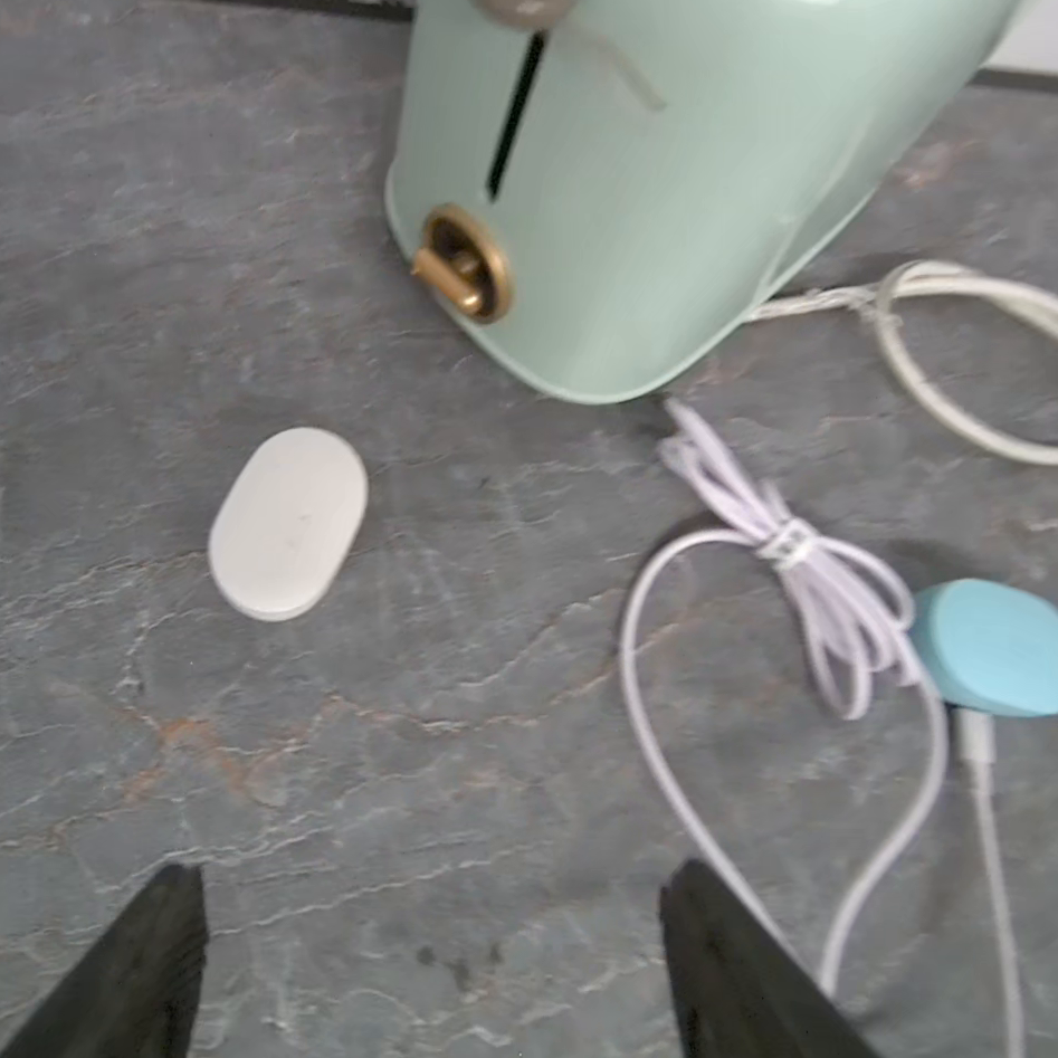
* **the white case located at (287,523) est. width:** 1.6 inches.
* **the toaster located at (699,133) ↔ the white case located at (287,523) distance:** 6.0 inches.
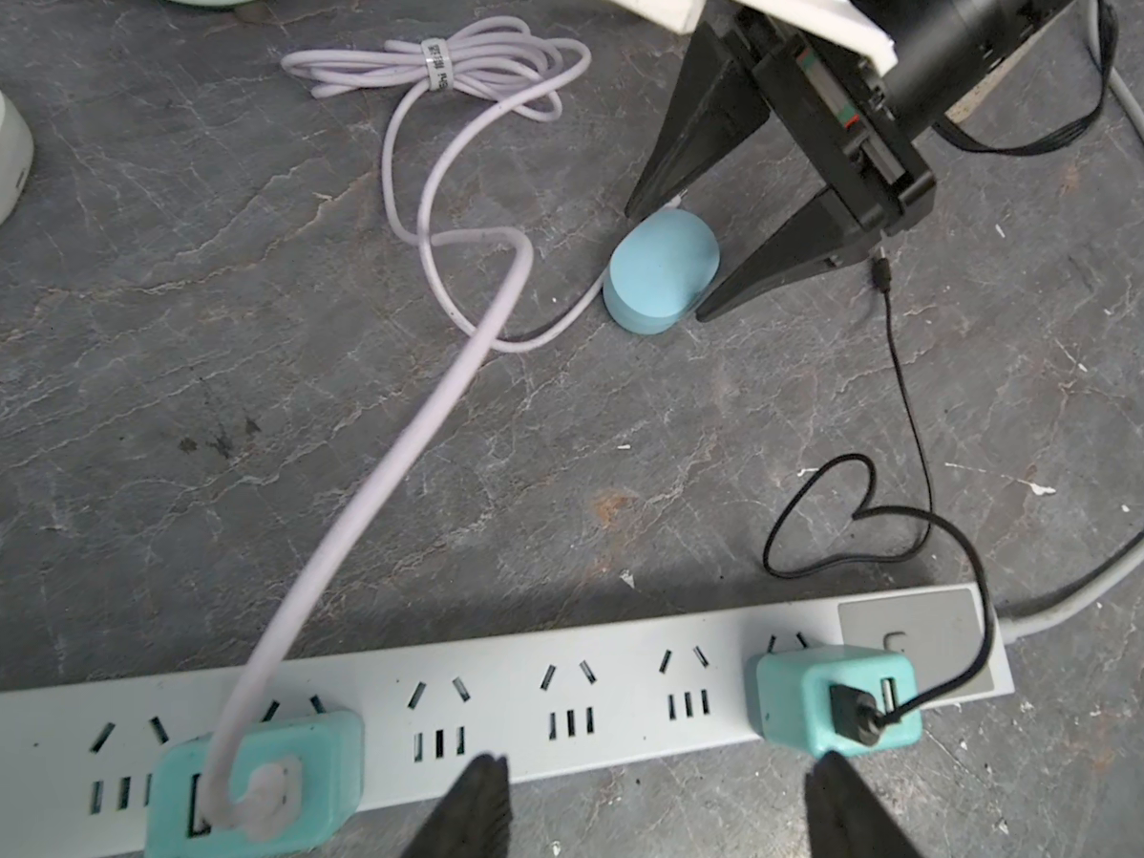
* **the blue headset case located at (656,283) est. width:** 1.7 inches.
